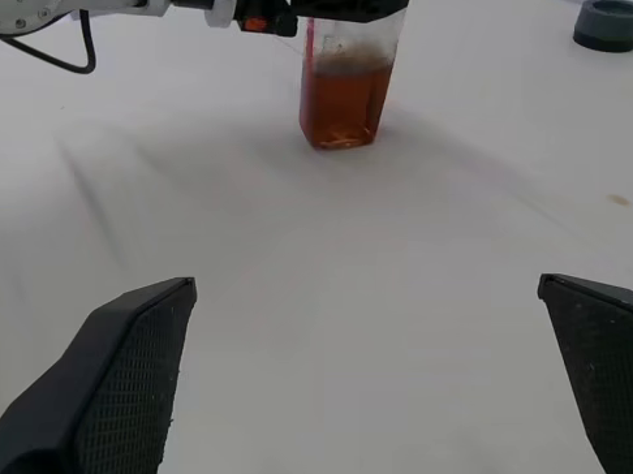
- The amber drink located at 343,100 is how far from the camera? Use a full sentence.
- Judging by eye, the amber drink located at 343,100 is 0.356 meters from the camera.
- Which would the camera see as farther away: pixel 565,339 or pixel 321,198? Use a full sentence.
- Ranking pixel 565,339 and pixel 321,198 by depth, the farther comes out as pixel 321,198.
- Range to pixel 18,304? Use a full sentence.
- The z-distance from the camera to pixel 18,304 is 0.263 meters.
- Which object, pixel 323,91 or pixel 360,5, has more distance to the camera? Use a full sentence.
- Of pixel 323,91 and pixel 360,5, the one farther from the camera is pixel 323,91.
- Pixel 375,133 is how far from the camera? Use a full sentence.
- In camera coordinates, pixel 375,133 has a depth of 0.381 meters.
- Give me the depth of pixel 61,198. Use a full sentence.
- The camera is separated from pixel 61,198 by 0.332 meters.
